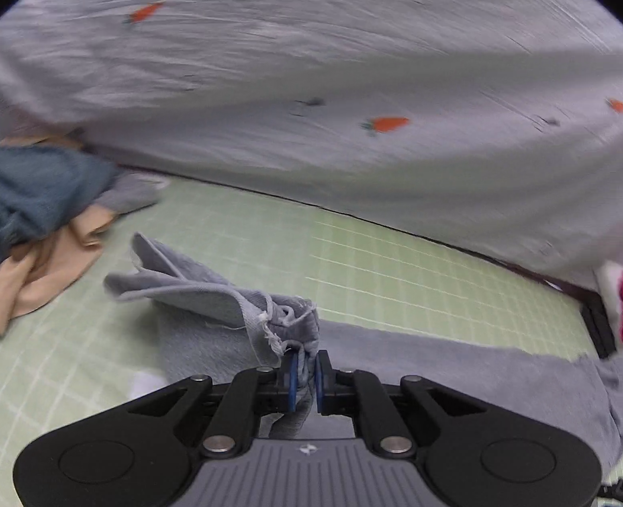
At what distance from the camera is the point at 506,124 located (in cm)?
39.2

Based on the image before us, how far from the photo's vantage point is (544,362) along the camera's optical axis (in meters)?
0.338

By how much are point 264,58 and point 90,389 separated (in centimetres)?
48.1

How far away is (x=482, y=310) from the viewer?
1.399ft

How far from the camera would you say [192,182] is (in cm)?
51.7

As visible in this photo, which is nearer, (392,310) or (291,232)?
(392,310)

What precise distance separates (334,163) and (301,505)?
0.483m

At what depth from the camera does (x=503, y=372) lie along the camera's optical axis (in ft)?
0.986

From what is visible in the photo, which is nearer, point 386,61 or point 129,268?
point 129,268

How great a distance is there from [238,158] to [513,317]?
55.4 cm

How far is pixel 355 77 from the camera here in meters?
0.406

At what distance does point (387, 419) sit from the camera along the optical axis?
0.067m

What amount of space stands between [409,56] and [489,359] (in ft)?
1.439

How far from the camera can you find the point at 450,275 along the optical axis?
0.479m

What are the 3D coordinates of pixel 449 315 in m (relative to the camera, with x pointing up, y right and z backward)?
(-0.085, 0.200, -0.398)

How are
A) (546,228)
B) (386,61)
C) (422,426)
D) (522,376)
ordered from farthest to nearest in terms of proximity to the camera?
(546,228)
(386,61)
(522,376)
(422,426)

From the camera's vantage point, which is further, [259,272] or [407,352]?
[259,272]

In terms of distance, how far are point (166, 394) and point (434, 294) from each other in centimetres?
41.8

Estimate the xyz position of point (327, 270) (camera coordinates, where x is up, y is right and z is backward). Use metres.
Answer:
(-0.023, 0.022, -0.409)

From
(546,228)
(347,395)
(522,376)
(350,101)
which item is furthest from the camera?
(546,228)

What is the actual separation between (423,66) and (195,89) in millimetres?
357

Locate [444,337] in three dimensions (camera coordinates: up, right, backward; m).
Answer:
(-0.107, 0.178, -0.361)

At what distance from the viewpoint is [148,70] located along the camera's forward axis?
15.08 inches
